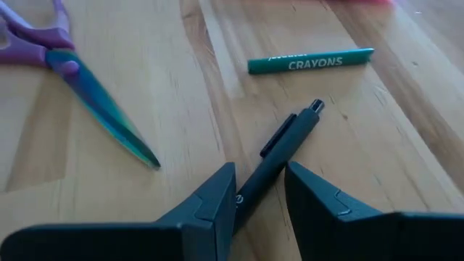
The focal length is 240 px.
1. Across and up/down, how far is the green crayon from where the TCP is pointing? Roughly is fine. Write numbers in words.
right by three centimetres, up by five centimetres
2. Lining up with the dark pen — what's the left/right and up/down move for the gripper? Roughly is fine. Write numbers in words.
right by one centimetre, up by one centimetre
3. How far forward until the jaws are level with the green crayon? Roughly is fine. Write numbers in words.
five centimetres
